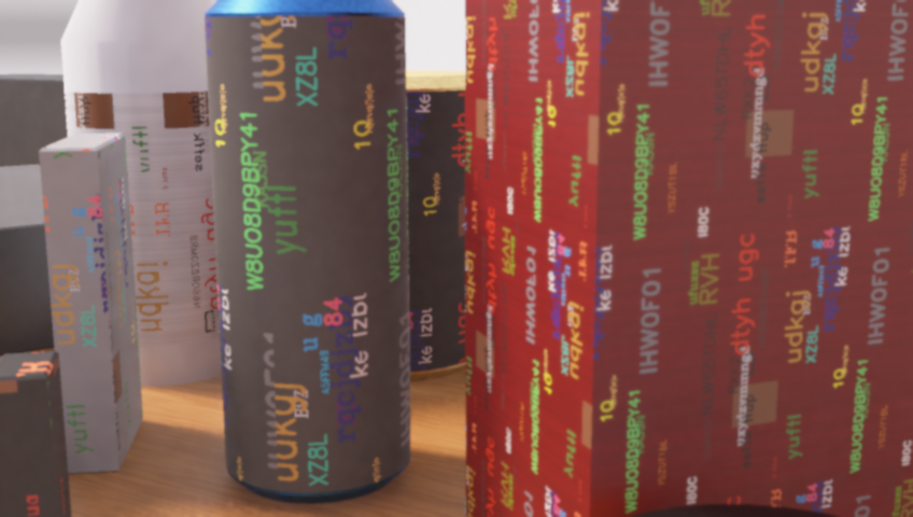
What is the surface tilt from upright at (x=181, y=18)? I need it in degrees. 27
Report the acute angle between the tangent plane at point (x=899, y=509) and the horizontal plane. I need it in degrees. 90
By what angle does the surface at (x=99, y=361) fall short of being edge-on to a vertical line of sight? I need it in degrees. 0
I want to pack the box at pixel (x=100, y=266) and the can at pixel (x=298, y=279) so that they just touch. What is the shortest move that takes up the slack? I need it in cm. 3.2
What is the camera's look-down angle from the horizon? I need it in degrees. 12
